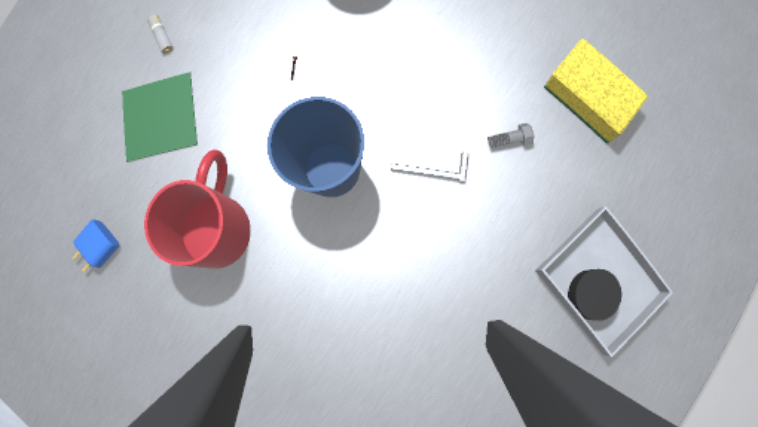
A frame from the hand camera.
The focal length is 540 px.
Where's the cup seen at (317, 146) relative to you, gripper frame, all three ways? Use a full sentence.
For the tool tip to get to the cup seen at (317, 146), move it 21 mm left, 29 mm up and 401 mm forward.

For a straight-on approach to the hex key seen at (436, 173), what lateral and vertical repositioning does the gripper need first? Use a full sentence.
In the plane normal to the approach direction, the tool must move to align with the hex key seen at (436, 173) by 92 mm right and 7 mm up.

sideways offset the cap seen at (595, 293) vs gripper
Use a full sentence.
Seen from the wrist camera, the cap seen at (595, 293) is offset from the fingertips by 237 mm right.

